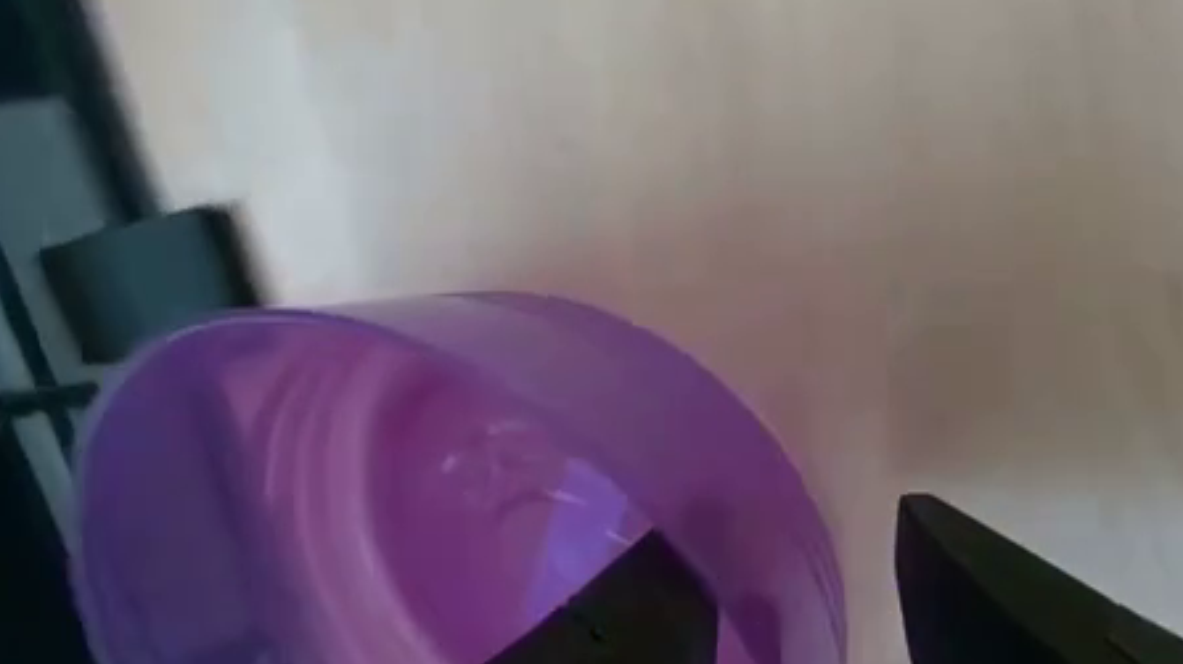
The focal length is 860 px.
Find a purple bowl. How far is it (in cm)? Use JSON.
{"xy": [400, 511], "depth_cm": 16.0}
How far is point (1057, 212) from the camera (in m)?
0.105
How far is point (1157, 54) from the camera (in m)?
0.095
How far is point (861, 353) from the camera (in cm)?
12.2
